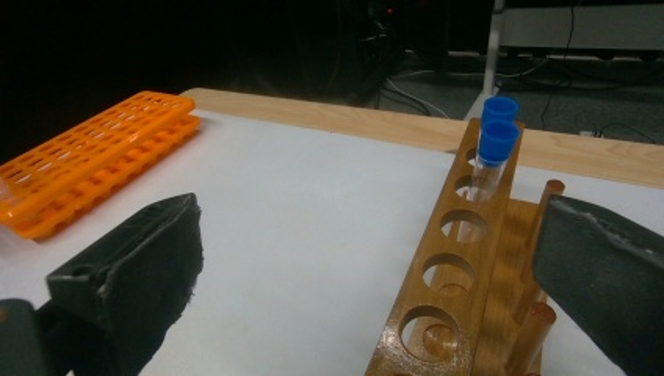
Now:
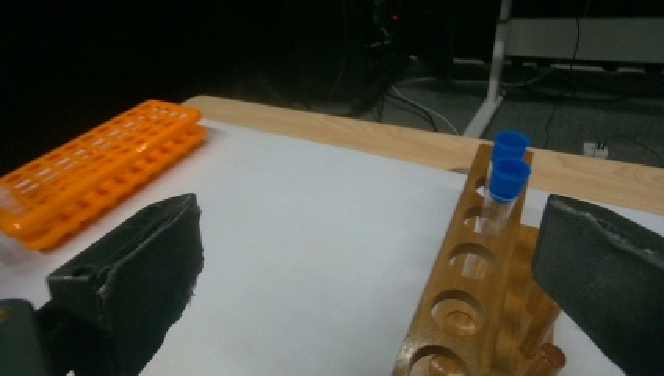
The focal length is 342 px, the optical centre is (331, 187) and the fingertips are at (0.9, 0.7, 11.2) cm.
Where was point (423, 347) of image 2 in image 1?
[412, 308]
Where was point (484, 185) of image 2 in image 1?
[475, 154]
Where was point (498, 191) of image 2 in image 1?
[487, 154]
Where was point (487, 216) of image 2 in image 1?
[478, 185]
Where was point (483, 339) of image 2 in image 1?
[473, 297]
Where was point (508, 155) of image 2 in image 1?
[497, 119]
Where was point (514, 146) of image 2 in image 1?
[503, 110]
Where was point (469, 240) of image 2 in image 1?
[460, 207]
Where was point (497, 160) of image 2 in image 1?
[486, 123]
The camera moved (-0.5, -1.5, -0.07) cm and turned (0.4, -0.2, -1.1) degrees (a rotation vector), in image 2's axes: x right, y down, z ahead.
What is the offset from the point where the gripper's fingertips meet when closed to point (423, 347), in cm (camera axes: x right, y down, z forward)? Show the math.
In image 1: (412, 308)
Lens distortion: small
Without the rotation = (412, 308) rotated by (-0.4, 0.2, 1.1) degrees = (411, 312)
Shift in y = 312 - 347 = -35 px
Pixels from centre = 312 - 187 = 125 px
Depth = (focal length × move down - pixels from centre × move ahead) / shift = (342 × (-1.5) - 125 × (-0.07)) / (-35) = (-513 - (-8.75)) / (-35) = -504.25 / (-35) = 14.4 cm
Right of the camera = (x - centre x) × depth / focal length = (423 - 331) × 14.4 / 342 = 3.9 cm
Down from the camera = (y - centre y) × depth / focal length = (347 - 187) × 14.4 / 342 = 6.7 cm
Offset = (right, down, depth) - fingertips = (3.9, 6.7, 14.4) - (0.9, 0.7, 11.2) = (3.0, 6.0, 3.2) cm
Between the fingers? no
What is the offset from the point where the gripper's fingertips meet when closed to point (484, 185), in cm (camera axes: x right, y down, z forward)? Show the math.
In image 1: (475, 154)
Lens distortion: small
Without the rotation = (475, 154) rotated by (-0.4, 0.2, 1.1) degrees = (477, 159)
Shift in y = 159 - 185 = -26 px
Pixels from centre = 159 - 187 = -28 px
Depth = (focal length × move down - pixels from centre × move ahead) / shift = (342 × (-1.5) - (-28) × (-0.07)) / (-26) = (-513 - 1.96) / (-26) = -514.96 / (-26) = 19.8 cm
Right of the camera = (x - centre x) × depth / focal length = (484 - 331) × 19.8 / 342 = 8.9 cm
Down from the camera = (y - centre y) × depth / focal length = (185 - 187) × 19.8 / 342 = -0.1 cm
Offset = (right, down, depth) - fingertips = (8.9, -0.1, 19.8) - (0.9, 0.7, 11.2) = (8.0, -0.8, 8.6) cm
Between the fingers? no
